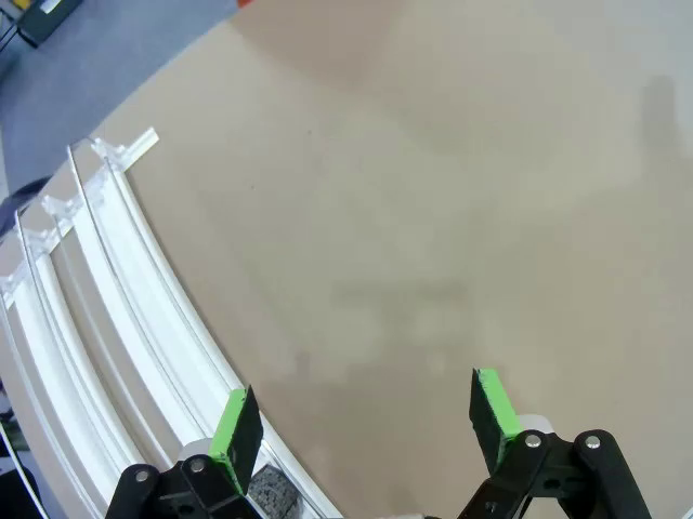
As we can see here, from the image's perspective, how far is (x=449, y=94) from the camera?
255 millimetres

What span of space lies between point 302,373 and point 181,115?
0.746 feet

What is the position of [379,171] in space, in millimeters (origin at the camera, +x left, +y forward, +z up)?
(-17, 254, 73)

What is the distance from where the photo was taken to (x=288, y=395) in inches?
9.64

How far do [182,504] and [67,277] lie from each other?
29.3 cm

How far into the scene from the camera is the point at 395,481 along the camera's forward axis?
0.230 meters

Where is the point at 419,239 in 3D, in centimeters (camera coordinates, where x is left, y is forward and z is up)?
(-4.2, 24.6, 2.6)

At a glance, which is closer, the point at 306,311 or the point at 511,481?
the point at 511,481

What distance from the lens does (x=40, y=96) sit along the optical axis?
4.690ft

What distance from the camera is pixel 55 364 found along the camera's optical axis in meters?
0.270

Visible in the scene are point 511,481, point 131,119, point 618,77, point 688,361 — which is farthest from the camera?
point 131,119

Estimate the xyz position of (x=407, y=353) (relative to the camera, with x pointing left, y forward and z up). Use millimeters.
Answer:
(-33, 239, -46)

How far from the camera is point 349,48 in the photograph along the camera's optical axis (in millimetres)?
269

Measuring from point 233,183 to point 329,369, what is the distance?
147mm

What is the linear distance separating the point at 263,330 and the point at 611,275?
238mm

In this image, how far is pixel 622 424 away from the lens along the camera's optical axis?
0.213 meters

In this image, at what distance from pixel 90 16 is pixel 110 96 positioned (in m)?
0.809

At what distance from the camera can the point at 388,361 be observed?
24.0 cm

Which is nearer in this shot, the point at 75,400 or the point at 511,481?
the point at 511,481

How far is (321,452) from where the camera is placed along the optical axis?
0.237 meters

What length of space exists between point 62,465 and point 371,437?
0.294 meters

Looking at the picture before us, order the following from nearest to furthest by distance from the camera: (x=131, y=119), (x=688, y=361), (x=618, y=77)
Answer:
(x=688, y=361), (x=618, y=77), (x=131, y=119)

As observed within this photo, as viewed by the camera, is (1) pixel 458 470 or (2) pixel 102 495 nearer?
(1) pixel 458 470
